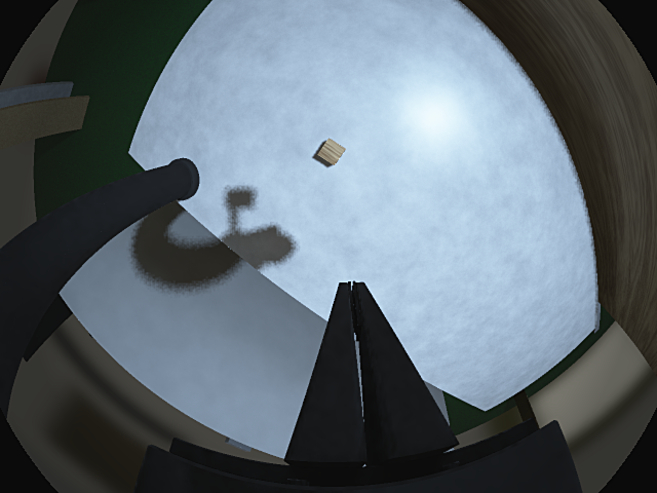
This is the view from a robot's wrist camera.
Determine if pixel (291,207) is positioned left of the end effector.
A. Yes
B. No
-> A.
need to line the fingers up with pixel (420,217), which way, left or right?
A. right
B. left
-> A.
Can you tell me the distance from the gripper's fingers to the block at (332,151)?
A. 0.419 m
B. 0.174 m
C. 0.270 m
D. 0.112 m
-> C.
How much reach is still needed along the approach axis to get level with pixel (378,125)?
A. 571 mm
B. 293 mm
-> B.
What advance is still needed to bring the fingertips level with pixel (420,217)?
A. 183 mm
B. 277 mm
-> B.
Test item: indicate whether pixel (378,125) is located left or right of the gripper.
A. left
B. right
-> B.
